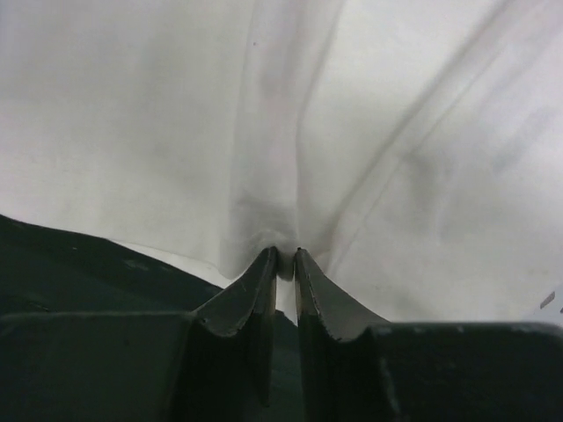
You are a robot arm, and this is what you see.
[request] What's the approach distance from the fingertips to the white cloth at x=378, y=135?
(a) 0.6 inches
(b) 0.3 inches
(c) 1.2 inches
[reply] c
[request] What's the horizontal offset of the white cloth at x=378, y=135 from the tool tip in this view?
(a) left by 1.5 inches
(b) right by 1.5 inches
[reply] b
